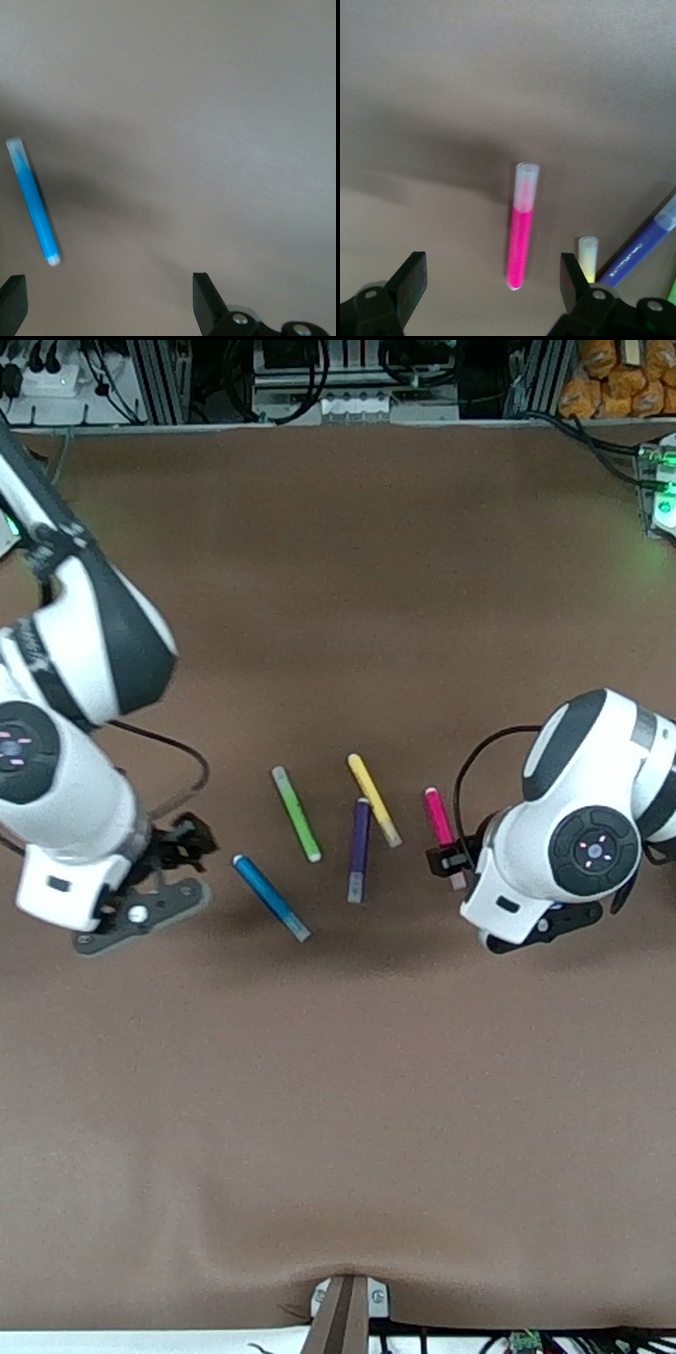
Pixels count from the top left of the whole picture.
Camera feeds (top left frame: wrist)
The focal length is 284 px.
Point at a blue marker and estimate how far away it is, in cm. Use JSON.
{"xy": [33, 201], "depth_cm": 27.5}
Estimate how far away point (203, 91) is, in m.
0.26
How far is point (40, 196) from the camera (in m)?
0.29
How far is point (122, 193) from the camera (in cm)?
28.3
